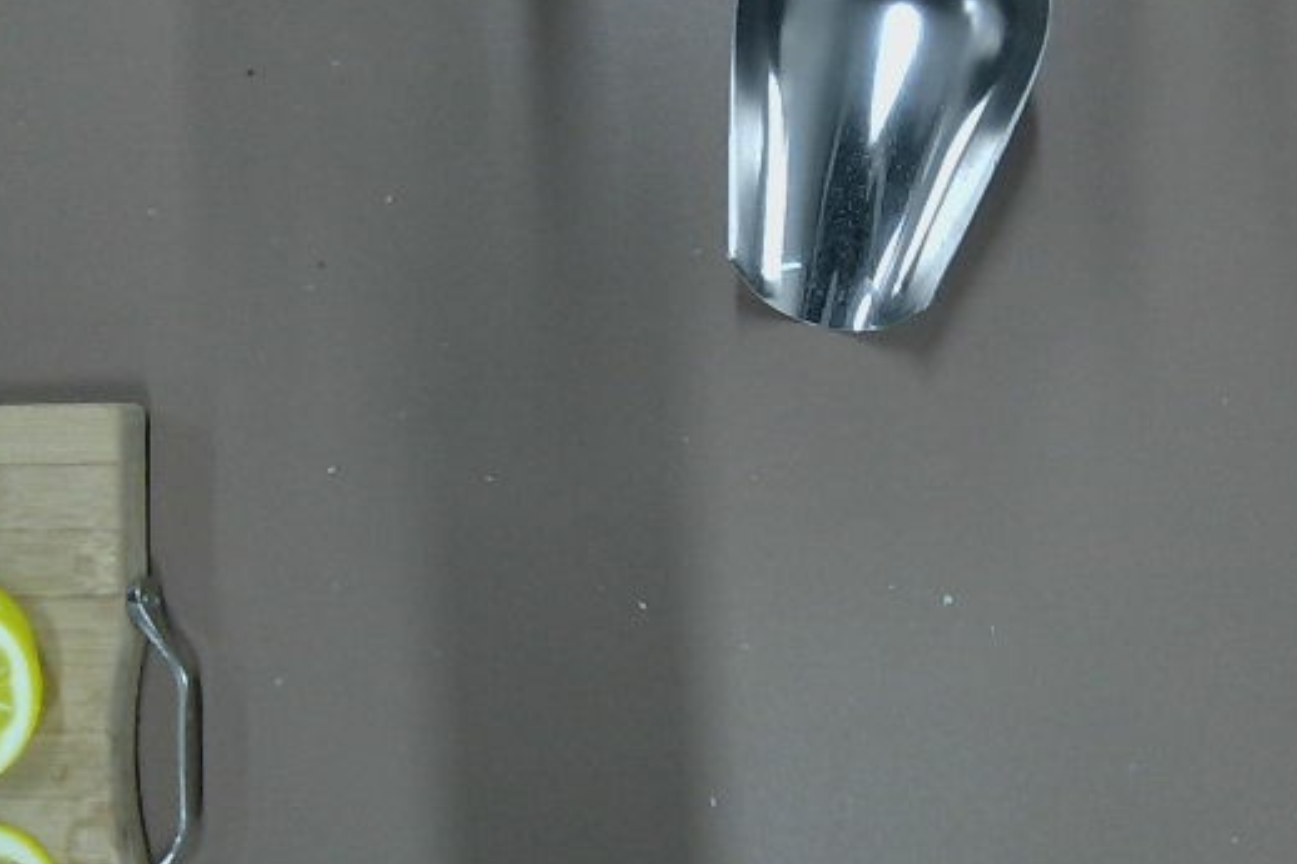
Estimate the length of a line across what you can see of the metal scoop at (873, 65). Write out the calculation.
Actual span ≈ 9.2 cm
Edges: (733, 56), (1036, 76)
Span in pixels = √((1036 - 733)² + (76 - 56)²) = 304 px
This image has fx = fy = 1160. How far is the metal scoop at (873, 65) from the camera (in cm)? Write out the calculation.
Distance from the camera = focal length · actual span / span in pixels = 1160 · 9.2 / 304 = 35.1 cm
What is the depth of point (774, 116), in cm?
35.9
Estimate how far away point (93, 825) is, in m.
0.377
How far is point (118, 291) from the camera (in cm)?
39.9
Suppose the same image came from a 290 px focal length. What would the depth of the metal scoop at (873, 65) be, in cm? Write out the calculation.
Distance from the camera = focal length · actual span / span in pixels = 290 · 9.2 / 304 = 8.8 cm
